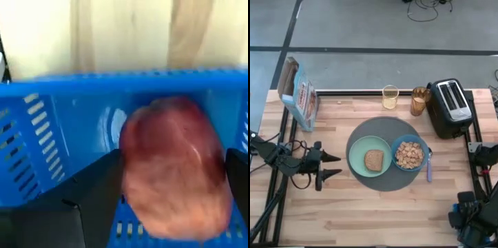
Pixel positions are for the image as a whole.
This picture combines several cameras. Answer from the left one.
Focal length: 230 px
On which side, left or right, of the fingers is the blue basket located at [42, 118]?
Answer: Left.
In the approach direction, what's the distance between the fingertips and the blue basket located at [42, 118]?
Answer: Approx. 5.0 centimeters.
